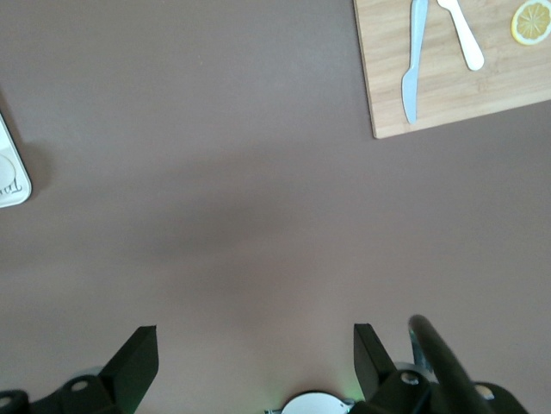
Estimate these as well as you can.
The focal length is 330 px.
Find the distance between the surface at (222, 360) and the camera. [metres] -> Approx. 0.662 meters.
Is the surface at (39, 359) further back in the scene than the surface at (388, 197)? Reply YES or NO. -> YES.
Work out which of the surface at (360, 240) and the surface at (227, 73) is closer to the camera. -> The surface at (227, 73).
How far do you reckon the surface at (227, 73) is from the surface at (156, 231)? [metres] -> Approx. 0.291 meters.
